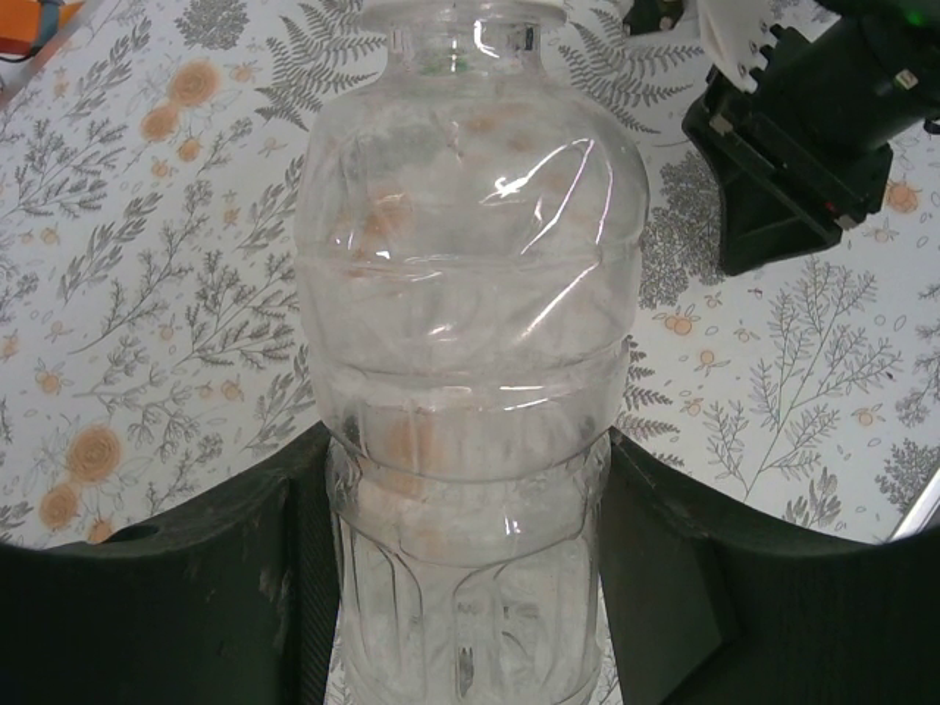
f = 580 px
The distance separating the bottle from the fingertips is 74 mm.
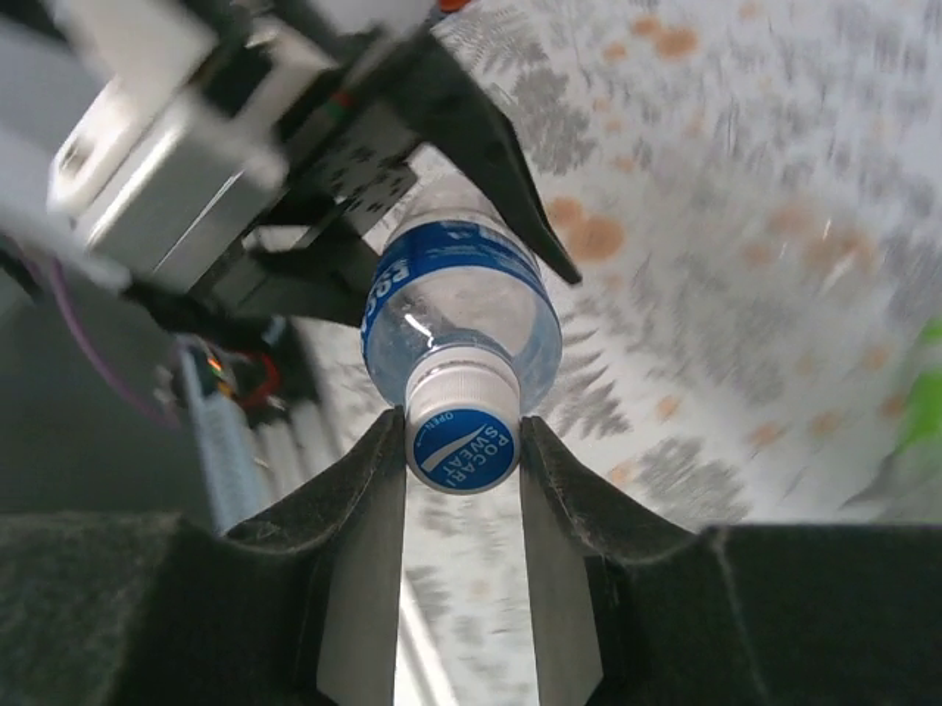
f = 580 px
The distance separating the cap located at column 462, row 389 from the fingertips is 14 mm.
